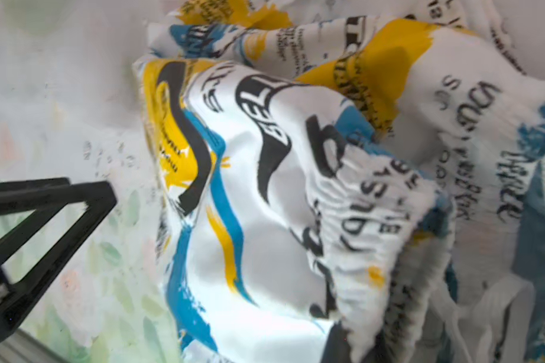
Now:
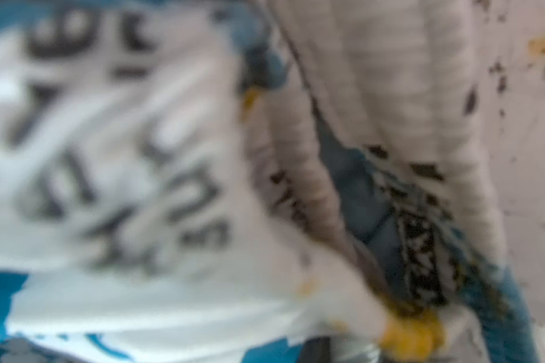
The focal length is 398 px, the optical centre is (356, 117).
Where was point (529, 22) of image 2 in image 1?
out of view
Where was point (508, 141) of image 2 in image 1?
out of view
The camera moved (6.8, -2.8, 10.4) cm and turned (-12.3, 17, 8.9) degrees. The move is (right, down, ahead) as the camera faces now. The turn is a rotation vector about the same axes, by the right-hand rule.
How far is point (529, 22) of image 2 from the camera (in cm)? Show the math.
Match in image 1: out of view, so can't triangulate
Depth ~ 7.2 cm
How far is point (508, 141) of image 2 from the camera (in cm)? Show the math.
Match in image 1: out of view, so can't triangulate
Depth ~ 8.1 cm
